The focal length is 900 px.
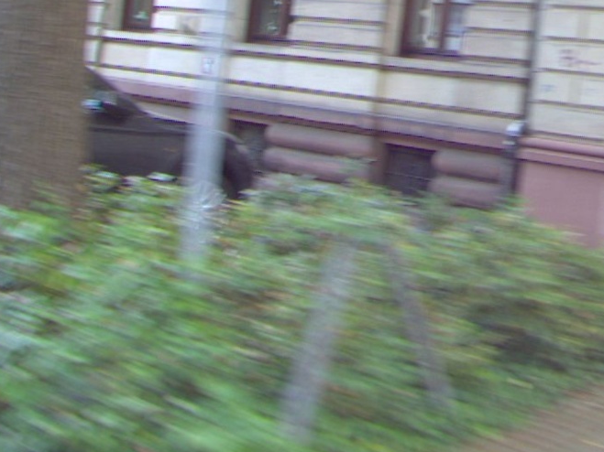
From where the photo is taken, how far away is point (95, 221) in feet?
19.0

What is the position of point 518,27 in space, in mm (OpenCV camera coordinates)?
(2186, -1958, 9020)

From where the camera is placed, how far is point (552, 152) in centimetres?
858

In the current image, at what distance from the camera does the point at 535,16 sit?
8.96 meters

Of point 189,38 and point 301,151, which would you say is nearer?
point 301,151

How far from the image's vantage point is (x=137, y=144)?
25.3 ft

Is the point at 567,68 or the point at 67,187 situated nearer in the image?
the point at 67,187

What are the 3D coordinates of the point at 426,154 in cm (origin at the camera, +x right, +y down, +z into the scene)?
(139, -78, 1025)

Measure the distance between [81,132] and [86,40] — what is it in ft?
1.36

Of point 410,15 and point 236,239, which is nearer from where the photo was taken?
point 236,239

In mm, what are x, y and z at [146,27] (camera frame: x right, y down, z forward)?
(-2149, -2753, 13739)

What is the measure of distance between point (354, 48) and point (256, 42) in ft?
6.81

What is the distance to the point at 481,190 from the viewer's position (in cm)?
930

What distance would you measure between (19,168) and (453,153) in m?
5.86

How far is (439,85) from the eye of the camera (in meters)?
9.83

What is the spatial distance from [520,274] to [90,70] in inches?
93.7

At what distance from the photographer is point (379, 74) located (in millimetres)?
10351

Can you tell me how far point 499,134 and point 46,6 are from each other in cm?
566

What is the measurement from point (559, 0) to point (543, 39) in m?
0.44

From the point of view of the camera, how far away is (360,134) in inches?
412

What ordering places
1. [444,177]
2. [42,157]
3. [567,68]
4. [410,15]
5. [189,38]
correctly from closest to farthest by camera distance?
[42,157], [567,68], [444,177], [410,15], [189,38]

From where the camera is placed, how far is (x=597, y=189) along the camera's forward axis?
8.27m

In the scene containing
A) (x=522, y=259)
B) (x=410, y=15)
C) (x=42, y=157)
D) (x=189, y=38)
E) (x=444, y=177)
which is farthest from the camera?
(x=189, y=38)
